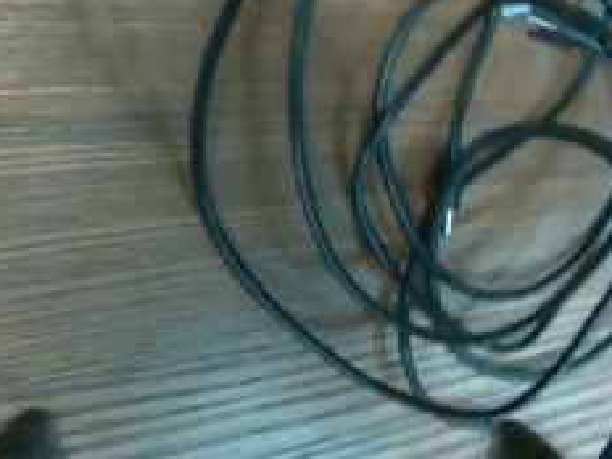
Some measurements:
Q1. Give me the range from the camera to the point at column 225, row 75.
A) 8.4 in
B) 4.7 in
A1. A)

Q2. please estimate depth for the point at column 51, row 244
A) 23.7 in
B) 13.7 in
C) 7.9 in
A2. C)

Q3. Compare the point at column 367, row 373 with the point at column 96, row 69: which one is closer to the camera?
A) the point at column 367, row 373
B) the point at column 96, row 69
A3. B)

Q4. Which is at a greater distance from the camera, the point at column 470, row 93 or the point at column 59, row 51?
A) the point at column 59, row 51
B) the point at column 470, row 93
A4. B)

